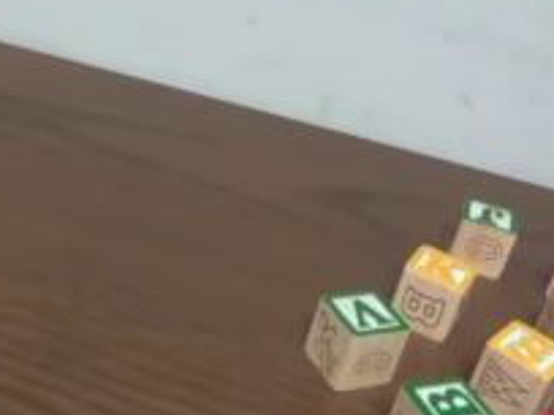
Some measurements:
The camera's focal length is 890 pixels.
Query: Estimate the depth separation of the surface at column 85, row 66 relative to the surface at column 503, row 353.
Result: 0.252m.
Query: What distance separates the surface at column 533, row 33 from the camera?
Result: 0.585m.
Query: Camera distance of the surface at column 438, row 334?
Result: 0.431m.
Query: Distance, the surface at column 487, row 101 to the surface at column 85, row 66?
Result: 0.282m.
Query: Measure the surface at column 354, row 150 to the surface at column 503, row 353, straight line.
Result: 0.249m.
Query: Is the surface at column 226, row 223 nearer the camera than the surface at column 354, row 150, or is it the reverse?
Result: The surface at column 226, row 223.
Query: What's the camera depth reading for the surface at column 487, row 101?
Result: 0.608m.
